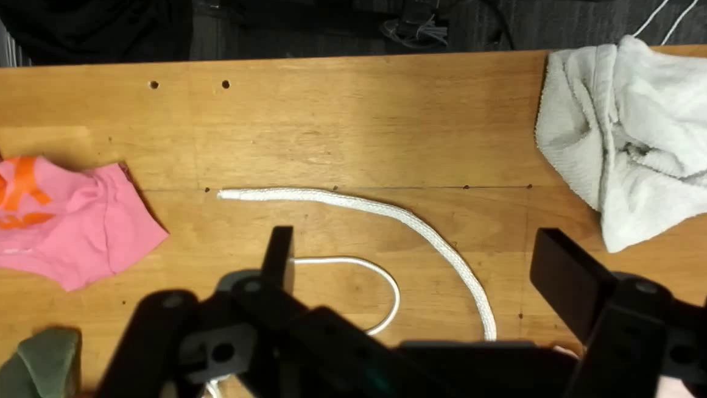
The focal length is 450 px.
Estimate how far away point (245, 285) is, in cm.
11.4
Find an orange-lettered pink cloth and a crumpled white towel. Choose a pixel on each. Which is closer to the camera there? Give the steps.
Orange-lettered pink cloth: at (55, 222), depth: about 52.1 cm
Crumpled white towel: at (633, 136), depth: about 42.4 cm
Depths: 42.4 < 52.1
Closer to the camera: crumpled white towel
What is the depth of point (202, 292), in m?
0.539
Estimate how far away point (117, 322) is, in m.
0.554
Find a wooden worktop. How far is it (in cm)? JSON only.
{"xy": [365, 124], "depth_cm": 48.9}
